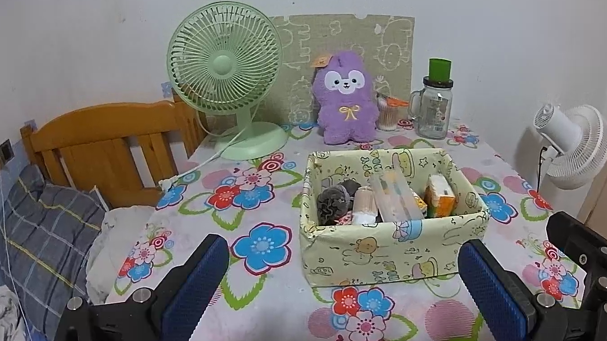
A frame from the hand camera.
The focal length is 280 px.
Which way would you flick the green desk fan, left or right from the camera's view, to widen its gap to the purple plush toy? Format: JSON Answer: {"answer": "left"}
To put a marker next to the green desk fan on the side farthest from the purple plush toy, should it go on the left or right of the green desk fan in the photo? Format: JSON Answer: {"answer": "left"}
